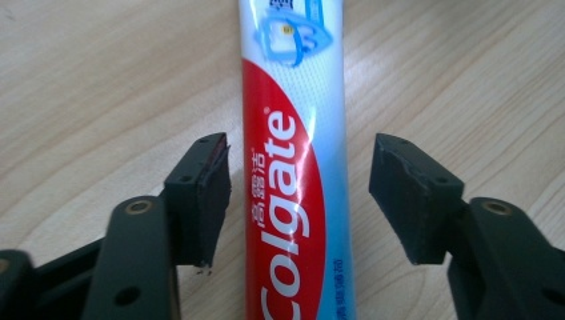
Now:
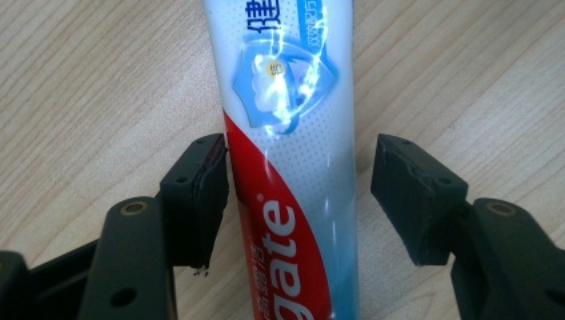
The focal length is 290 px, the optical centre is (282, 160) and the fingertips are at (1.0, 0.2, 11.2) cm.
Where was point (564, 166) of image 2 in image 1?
[522, 151]
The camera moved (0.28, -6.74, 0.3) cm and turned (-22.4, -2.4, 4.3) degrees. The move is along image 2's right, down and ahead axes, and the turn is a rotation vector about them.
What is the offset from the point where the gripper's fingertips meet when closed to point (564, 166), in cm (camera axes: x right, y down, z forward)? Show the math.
In image 1: (522, 151)
Lens distortion: small
Without the rotation = (522, 151) rotated by (22.4, 2.4, -4.3) degrees = (566, 4)
Parallax in y = 4 - 166 = -162 px
Pixels from centre = 4 - 160 = -156 px
Depth = (focal length * move down - pixels from centre * move ahead) / parallax = (290 * (-6.74) - (-156) * 0.3) / (-162) = (-1954.6 - (-46.8)) / (-162) = -1907.8 / (-162) = 11.8 cm
Right of the camera = (x - centre x) * depth / focal length = (564 - 282) * 11.8 / 290 = 11.5 cm
Down from the camera = (y - centre y) * depth / focal length = (166 - 160) * 11.8 / 290 = 0.2 cm
From the fingertips = (right, down, depth) - fingertips = (11.5, 0.2, 11.8) - (1.0, 0.2, 11.2) = (10.5, 0.0, 0.6) cm
Between the fingers? no
